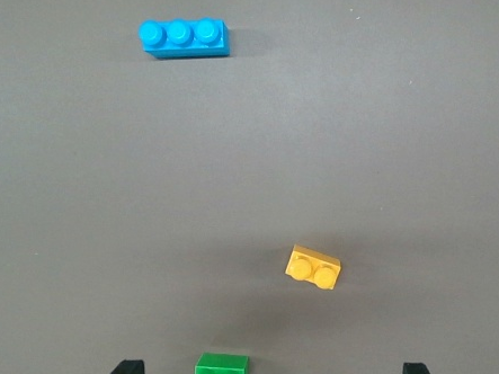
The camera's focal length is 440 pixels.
(1) Viewing this photo the right way up, on which side of the blue brick @ 178,38 does the yellow block @ 308,265 appear: left or right?
Solution: right
(2) In which direction, rightward or leftward from the camera, would a sideways sweep of the blue brick @ 178,38 bring it into contact with the yellow block @ 308,265?
Solution: rightward
